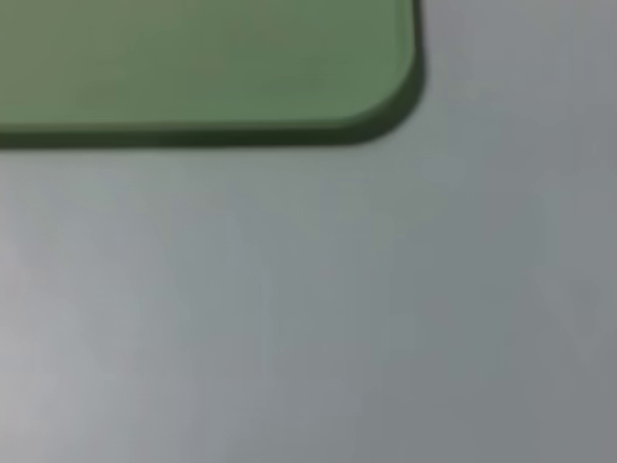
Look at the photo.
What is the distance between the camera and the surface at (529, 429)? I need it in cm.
The surface at (529, 429) sits about 36.0 cm away.
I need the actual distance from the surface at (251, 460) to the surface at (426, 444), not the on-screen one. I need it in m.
The distance is about 0.060 m.
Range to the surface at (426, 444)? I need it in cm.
Its depth is about 35.9 cm.
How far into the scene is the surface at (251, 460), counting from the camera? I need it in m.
0.357 m or so.
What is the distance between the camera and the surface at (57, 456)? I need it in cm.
Somewhere near 35.8 cm.
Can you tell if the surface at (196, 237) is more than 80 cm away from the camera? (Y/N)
N.
